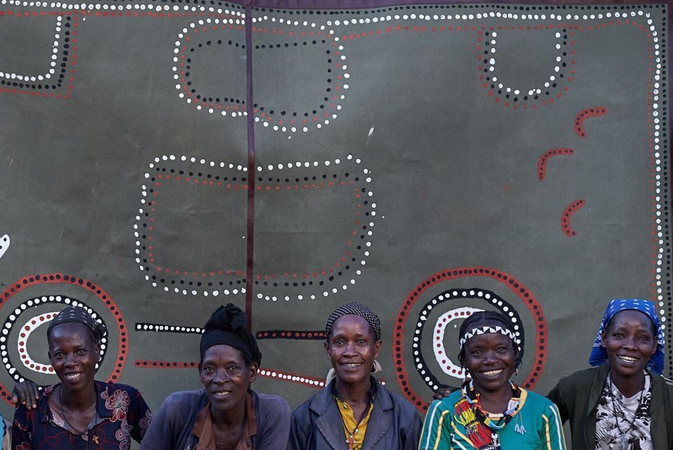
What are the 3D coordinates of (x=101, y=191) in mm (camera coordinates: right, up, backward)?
(-889, 129, -4527)

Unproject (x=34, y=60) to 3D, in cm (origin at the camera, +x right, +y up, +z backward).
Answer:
(-114, 62, -451)

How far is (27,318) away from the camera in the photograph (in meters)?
4.43

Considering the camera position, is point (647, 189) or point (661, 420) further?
point (647, 189)

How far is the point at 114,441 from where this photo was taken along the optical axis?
3992mm

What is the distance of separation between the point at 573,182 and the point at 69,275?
6.46 feet

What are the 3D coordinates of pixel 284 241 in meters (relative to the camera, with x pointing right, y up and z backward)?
(-0.20, -0.06, -4.62)

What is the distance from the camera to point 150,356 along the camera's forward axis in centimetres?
452

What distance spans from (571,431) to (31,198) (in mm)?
2125

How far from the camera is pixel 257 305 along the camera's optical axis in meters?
4.58

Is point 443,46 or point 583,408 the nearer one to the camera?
point 583,408

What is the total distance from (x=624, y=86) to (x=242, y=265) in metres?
1.63

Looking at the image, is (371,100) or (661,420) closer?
(661,420)

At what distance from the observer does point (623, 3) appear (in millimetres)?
4824

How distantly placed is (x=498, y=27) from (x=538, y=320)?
1.15 metres

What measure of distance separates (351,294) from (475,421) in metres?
0.88

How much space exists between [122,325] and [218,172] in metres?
0.68

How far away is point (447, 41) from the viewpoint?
4.77 meters

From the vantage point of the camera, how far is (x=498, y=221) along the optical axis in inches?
186

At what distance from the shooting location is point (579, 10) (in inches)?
190

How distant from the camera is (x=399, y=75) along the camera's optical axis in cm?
473
